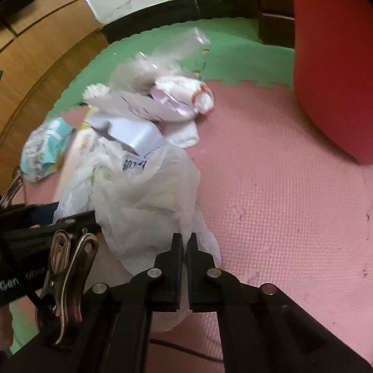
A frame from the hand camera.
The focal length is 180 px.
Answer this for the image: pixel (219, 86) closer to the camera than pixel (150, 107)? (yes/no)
No
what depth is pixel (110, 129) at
174 mm
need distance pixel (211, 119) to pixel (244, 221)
147 mm
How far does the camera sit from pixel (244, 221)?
176 mm
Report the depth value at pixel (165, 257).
91 mm
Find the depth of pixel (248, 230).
171 mm
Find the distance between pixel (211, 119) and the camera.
238 mm
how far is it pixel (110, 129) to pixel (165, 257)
149 mm
